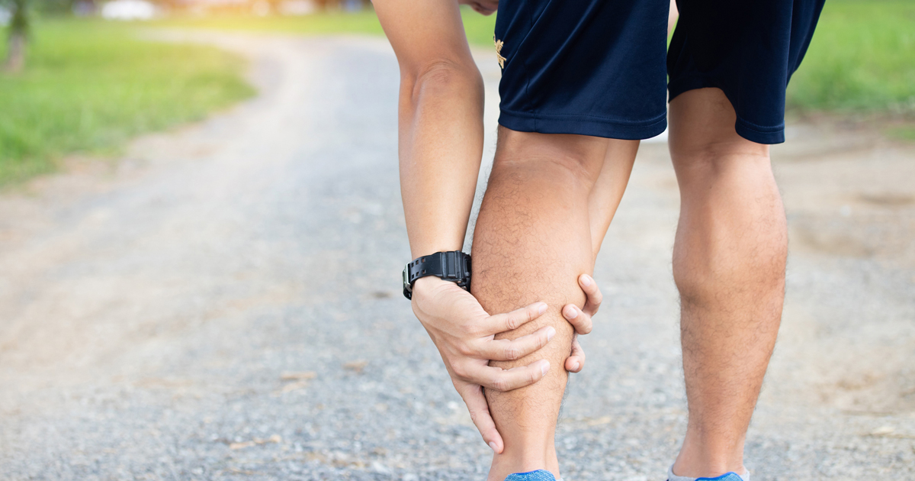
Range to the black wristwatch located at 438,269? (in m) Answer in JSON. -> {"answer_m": 0.924}
